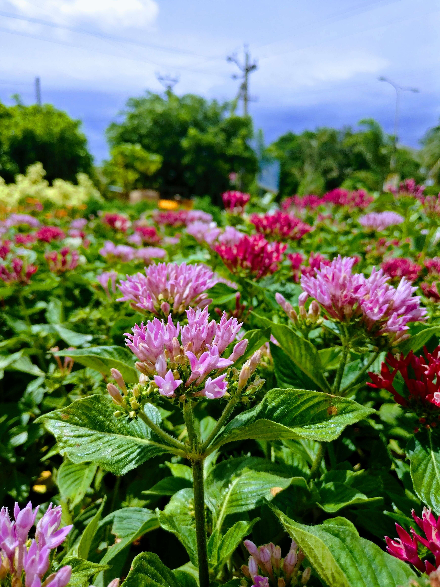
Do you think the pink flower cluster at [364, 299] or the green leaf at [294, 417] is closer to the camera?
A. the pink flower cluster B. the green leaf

B. the green leaf

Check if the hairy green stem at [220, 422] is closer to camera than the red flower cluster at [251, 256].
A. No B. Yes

B. Yes

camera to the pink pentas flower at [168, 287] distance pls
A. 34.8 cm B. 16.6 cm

A. 34.8 cm

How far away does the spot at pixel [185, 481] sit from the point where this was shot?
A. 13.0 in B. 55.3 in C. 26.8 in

A. 13.0 in

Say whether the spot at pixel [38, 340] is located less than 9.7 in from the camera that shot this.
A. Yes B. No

B. No

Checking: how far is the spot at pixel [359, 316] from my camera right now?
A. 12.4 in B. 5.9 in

A. 12.4 in

